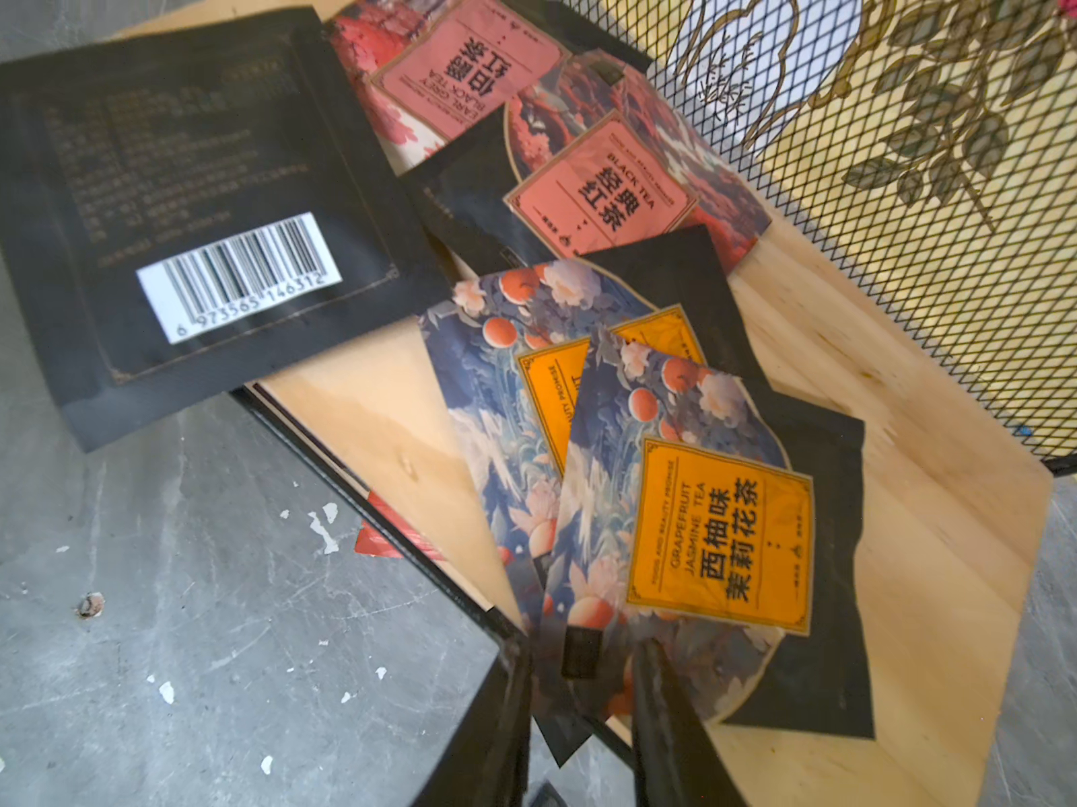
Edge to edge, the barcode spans 17 mm.
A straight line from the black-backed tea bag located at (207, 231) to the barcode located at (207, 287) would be 12 mm long.
